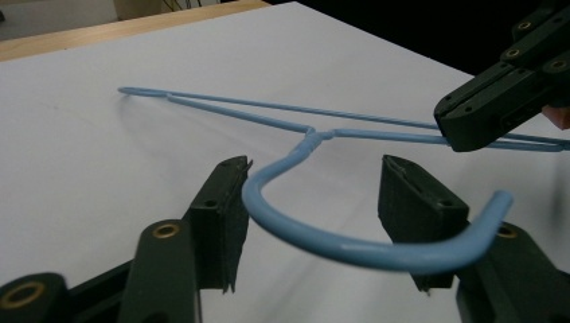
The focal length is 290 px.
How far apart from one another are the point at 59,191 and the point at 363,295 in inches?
7.90

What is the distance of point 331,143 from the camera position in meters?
0.26

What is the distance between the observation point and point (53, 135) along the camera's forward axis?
0.22 m

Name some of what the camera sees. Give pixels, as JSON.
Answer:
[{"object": "hook", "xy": [303, 233]}]

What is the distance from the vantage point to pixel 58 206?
17.9 cm

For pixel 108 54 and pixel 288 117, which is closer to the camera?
pixel 288 117

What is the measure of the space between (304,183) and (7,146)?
0.21 meters

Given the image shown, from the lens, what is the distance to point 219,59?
34.1cm

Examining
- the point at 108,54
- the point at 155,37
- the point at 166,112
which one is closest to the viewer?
the point at 166,112

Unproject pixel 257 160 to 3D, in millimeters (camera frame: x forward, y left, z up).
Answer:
(233, 22, 1)

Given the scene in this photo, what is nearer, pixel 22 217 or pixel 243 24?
pixel 22 217

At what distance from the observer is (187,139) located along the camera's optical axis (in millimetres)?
239

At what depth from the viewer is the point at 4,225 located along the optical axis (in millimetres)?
166

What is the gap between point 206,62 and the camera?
0.33m

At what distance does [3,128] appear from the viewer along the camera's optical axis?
218 millimetres

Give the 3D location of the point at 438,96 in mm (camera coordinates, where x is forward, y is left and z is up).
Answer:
(356, -188, 80)

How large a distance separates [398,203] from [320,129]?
0.19 m

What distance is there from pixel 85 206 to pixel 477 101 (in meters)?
0.23
